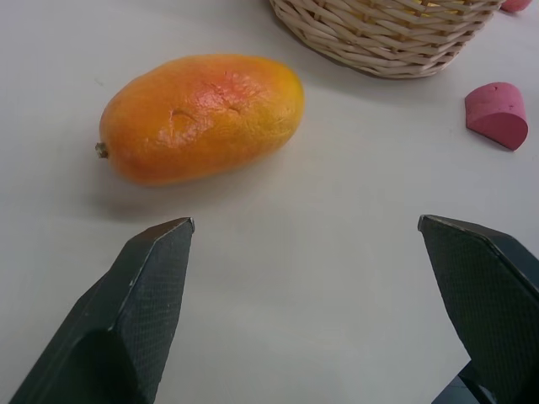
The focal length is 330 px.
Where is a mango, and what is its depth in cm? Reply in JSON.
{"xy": [202, 117], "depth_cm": 13.0}
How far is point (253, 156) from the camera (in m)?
0.154
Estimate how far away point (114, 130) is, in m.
0.124
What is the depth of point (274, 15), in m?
0.263
